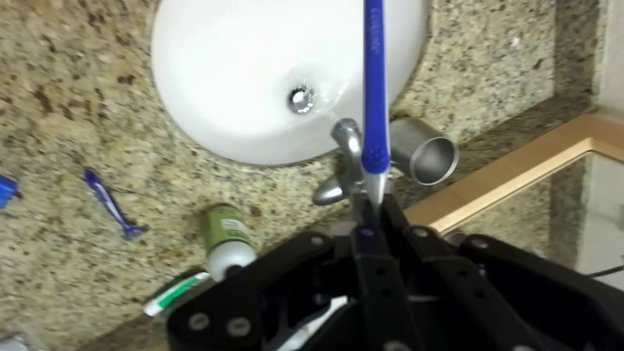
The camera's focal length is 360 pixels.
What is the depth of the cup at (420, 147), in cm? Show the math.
True size ≈ 8.3 cm
Edges: (404, 174), (433, 128)
Apparent size = √((433 − 404)² + (174 − 128)²) = 54 px
Depth = focal length × true size / apparent size = 360 × 8.3 / 54 = 55.3 cm
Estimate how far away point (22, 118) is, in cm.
43.2
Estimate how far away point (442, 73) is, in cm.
60.1
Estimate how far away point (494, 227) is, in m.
0.800
